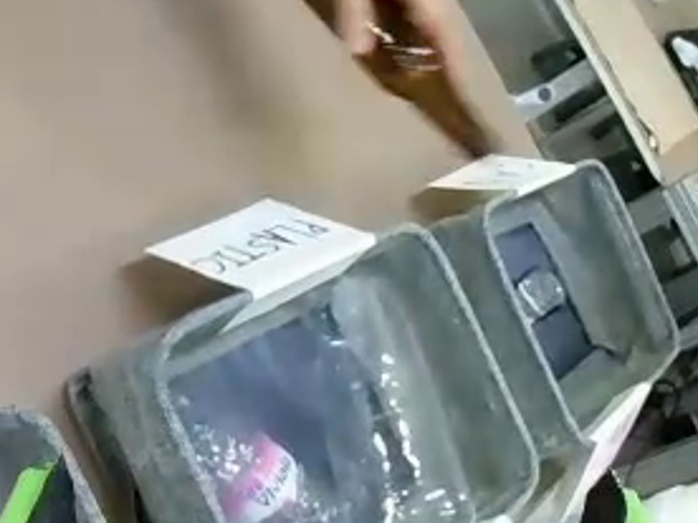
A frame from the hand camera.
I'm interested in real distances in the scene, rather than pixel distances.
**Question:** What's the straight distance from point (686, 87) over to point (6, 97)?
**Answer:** 1999 millimetres

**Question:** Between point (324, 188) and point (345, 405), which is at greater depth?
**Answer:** point (324, 188)

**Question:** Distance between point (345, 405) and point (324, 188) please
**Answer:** 202 millimetres

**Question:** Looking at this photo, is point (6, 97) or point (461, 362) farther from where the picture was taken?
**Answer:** point (461, 362)

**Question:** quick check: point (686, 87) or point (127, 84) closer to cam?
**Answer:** point (127, 84)

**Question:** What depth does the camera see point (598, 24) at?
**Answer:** 1958 millimetres

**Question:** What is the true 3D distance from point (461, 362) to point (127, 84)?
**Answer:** 328 millimetres

